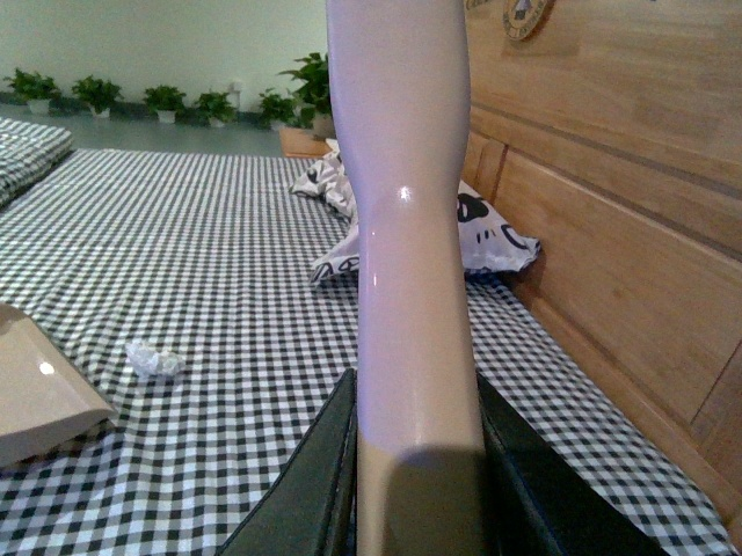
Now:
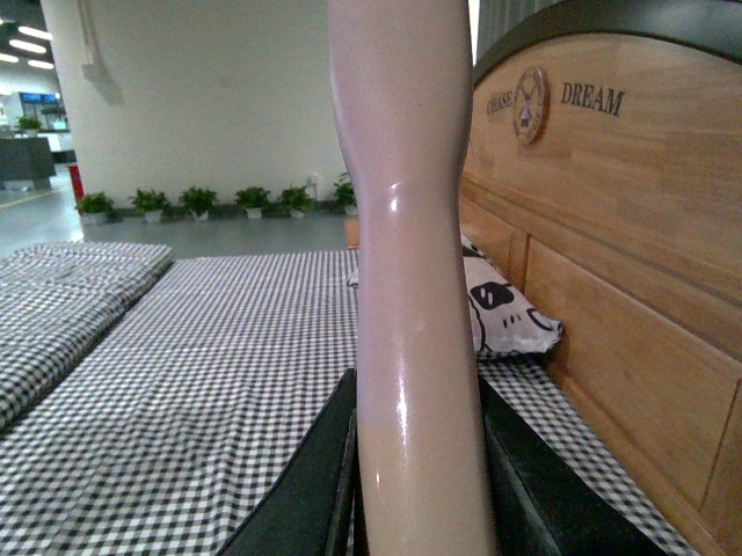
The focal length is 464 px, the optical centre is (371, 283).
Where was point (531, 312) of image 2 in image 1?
[506, 228]
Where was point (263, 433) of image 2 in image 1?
[207, 346]
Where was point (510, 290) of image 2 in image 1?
[484, 204]
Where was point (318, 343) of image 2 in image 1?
[263, 250]
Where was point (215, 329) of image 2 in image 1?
[134, 227]
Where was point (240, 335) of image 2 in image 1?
[167, 236]
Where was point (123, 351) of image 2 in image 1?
[11, 245]
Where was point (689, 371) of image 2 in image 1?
[701, 287]
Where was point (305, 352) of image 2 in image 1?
[249, 259]
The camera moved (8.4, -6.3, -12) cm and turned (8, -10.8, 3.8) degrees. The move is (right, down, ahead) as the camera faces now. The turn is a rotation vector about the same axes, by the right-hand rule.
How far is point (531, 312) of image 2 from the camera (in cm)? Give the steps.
In image 1: (506, 228)
Lens distortion: small
Without the rotation = (506, 228) rotated by (-8, 10.8, -3.8) degrees = (604, 279)
Disparity in x = 604 - 531 = 73 px
Pixels from centre = 604 - 371 = 233 px
Depth = (focal length · move right - pixels from centre · move ahead) / disparity = (464 · 8.4 - 233 · (-12)) / 73 = (3897.6 - (-2796)) / 73 = 6693.6 / 73 = 91.7 cm
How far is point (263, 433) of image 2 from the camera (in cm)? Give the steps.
In image 1: (207, 346)
Lens distortion: small
Without the rotation = (207, 346) rotated by (-8, 10.8, -3.8) degrees = (303, 417)
Disparity in x = 303 - 263 = 40 px
Pixels from centre = 303 - 371 = -68 px
Depth = (focal length · move right - pixels from centre · move ahead) / disparity = (464 · 8.4 - (-68) · (-12)) / 40 = (3897.6 - 816) / 40 = 3081.6 / 40 = 77.0 cm
